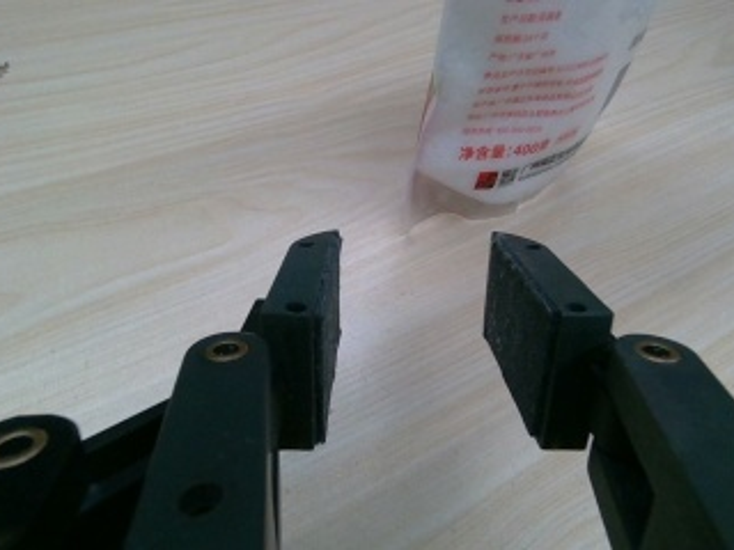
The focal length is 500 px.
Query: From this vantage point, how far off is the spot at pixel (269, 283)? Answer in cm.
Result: 18.2 cm
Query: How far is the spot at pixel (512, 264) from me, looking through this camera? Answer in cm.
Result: 9.8 cm
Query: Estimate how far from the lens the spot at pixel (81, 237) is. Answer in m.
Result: 0.188 m
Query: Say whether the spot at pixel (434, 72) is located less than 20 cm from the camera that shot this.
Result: Yep
